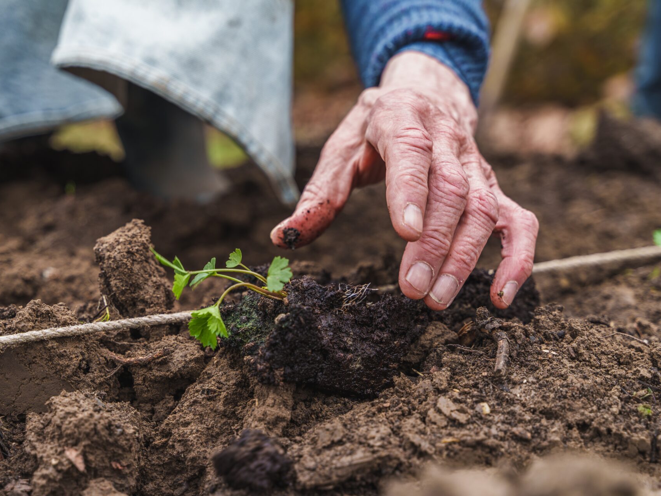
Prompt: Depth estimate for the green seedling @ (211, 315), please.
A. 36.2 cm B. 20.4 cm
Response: A. 36.2 cm

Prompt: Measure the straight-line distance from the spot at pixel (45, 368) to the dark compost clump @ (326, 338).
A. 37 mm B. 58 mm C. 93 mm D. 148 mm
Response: D. 148 mm

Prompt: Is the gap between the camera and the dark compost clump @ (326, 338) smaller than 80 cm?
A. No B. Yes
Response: B. Yes

